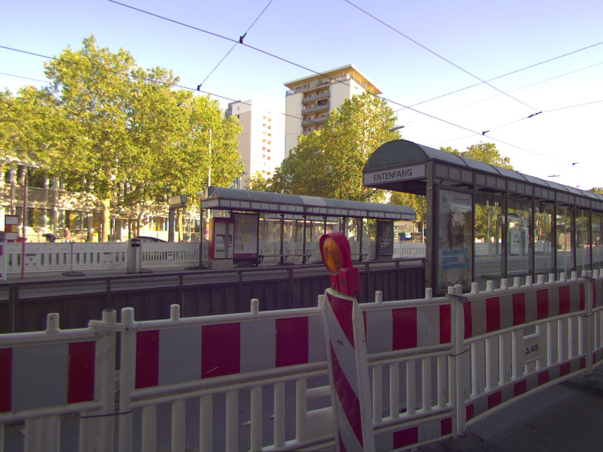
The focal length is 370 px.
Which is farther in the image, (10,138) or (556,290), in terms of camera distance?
(10,138)

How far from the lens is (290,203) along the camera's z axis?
601 inches

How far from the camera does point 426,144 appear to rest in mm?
7254

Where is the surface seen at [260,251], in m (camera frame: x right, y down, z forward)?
(-1.85, 1.10, 16.54)

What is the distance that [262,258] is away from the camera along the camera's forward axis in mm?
16546

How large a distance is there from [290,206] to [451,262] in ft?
30.0

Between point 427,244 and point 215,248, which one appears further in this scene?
point 215,248

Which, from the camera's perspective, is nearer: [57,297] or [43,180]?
[57,297]

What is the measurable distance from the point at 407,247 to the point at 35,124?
28.5 meters

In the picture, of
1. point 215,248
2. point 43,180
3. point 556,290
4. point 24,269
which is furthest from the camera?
point 43,180

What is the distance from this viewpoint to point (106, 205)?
110ft

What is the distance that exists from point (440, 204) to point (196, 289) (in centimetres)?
616

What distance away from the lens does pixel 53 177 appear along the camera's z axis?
36425mm

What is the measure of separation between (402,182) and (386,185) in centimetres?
56

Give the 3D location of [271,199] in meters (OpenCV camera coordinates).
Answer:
(-1.36, -1.11, 16.46)

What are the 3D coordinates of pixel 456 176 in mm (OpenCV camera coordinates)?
(2916, -892, 7108)

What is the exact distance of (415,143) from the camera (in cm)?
685

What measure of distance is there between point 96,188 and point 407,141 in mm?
30945

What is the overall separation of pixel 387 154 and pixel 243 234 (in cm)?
946

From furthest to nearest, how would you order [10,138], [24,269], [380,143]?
[10,138]
[24,269]
[380,143]

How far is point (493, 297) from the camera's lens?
8221 mm

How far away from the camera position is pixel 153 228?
4782 centimetres

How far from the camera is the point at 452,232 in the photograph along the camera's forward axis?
6938mm
